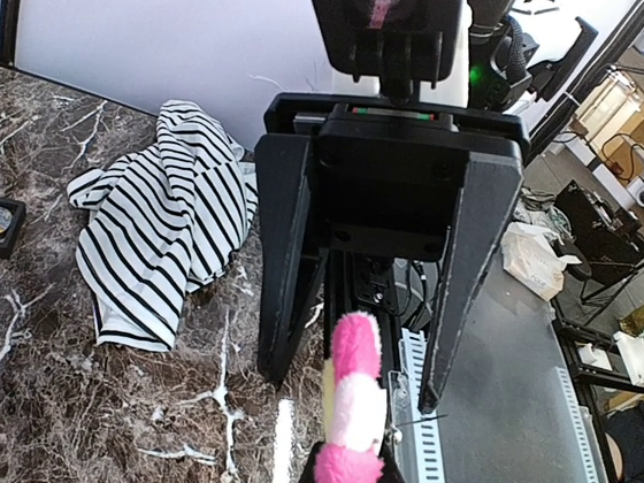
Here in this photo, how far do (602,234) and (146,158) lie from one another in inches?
150.56

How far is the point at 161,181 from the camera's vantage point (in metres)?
0.455

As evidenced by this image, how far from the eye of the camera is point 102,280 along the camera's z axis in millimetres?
364

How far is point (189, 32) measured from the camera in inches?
21.87

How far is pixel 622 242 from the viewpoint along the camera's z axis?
2.941m

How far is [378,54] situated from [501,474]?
0.536m

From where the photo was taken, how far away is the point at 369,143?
0.130 m

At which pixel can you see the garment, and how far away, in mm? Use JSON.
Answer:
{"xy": [166, 219], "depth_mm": 421}

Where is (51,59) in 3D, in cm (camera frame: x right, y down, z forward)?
(-50.8, -34.2, 56.4)

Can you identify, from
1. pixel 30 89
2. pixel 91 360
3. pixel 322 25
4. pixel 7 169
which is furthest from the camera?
pixel 30 89

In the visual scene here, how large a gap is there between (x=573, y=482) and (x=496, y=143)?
25.34 inches

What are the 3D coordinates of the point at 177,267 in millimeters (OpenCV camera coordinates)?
(-147, 26, 383)

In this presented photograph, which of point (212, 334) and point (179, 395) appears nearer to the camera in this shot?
point (179, 395)

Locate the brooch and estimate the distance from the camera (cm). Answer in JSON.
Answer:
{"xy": [355, 408], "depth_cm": 7.2}

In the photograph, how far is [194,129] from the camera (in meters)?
0.519

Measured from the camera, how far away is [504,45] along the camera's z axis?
20.0 centimetres

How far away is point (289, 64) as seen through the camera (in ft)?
1.963

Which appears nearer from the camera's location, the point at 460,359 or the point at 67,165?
the point at 67,165

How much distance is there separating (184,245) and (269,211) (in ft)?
0.978
